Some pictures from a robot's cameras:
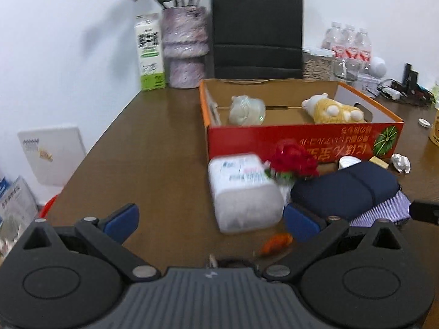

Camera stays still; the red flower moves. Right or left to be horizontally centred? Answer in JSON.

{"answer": "left"}

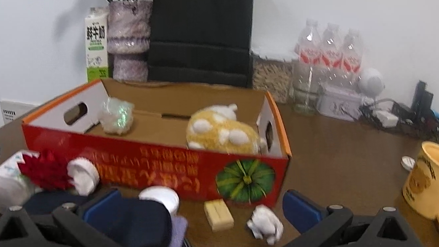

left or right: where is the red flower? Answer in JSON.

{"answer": "left"}

